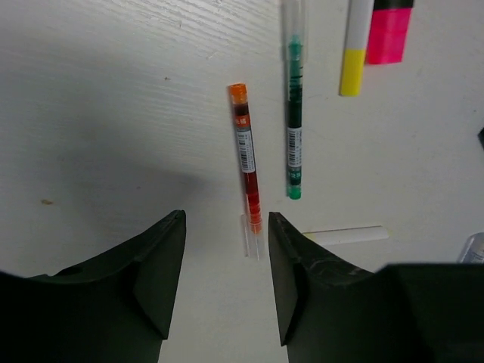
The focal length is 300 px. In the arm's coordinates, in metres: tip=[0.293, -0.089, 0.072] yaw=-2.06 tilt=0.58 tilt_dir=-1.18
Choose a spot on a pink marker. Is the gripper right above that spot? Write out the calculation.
Pink marker: at (390, 19)
Where the gripper would land: (194, 173)
Gap right in the image ≈ 0.125 m
Gap up in the image ≈ 0.093 m
Image right, in the arm's axes = (cos(yaw), sin(yaw)) = (cos(-2.06), sin(-2.06)) = (-0.470, -0.883)
Image up, in the arm's axes = (-sin(yaw), cos(yaw)) = (0.883, -0.470)
Move = gap right × image right + gap up × image up = 0.125 × (-0.470, -0.883) + 0.093 × (0.883, -0.470) = (0.023, -0.154) m
Goal = tip + move = (0.293, -0.089) + (0.023, -0.154) = (0.316, -0.243) m
Length of the move = √(0.023² + (-0.154)²) = 0.156 m
Lined up (within 0.02 m)? 0.156 ≥ 0.02, so no
